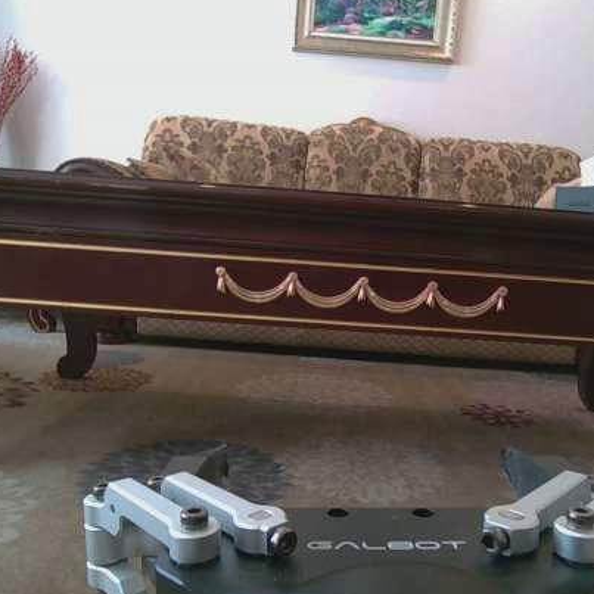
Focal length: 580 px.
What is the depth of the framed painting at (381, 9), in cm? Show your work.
Physical size: about 77.4 cm
Edge pixels: (298, 3), (457, 15)
Size in pixels = sqrt((457 - 298)^2 + (15 - 3)^2) = 159 px
Depth = focal length * physical size / size in pixels = 580 * 77.4 / 159 = 282.3 cm
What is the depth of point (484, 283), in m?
0.896
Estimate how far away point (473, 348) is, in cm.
209.5
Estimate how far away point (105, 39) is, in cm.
281.8
